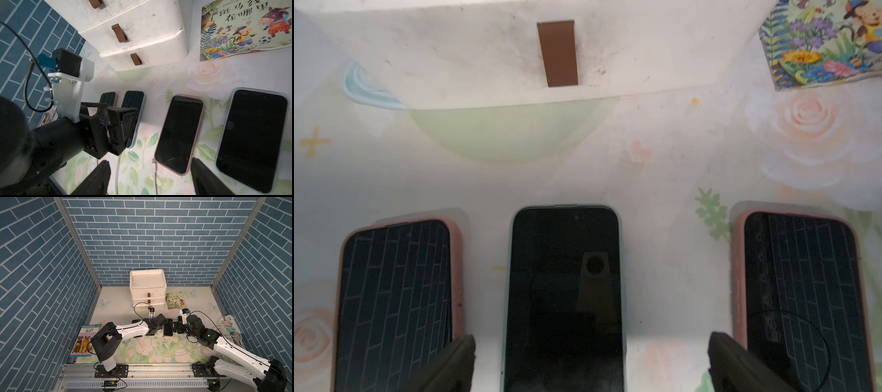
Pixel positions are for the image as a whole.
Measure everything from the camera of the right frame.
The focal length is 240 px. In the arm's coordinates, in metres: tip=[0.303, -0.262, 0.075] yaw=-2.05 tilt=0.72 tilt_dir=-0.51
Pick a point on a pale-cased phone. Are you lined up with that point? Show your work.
Pale-cased phone: at (564, 298)
Where the gripper would land if it went straight down: (589, 312)
Offset right in the picture ≈ -0.015 m
Offset up in the picture ≈ 0.007 m
Picture right, in the arm's axes = (cos(yaw), sin(yaw)) = (cos(-2.05), sin(-2.05)) = (-0.461, -0.887)
Picture up, in the arm's axes = (-sin(yaw), cos(yaw)) = (0.887, -0.461)
Move = offset right * picture right + offset up * picture up = -0.015 * (-0.461, -0.887) + 0.007 * (0.887, -0.461) = (0.013, 0.010) m
Goal = tip + move = (0.303, -0.262) + (0.013, 0.010) = (0.316, -0.252) m
Length of the move = sqrt(0.013^2 + 0.010^2) = 0.016 m
Lined up (within 0.02 m)? 0.016 < 0.02, so yes
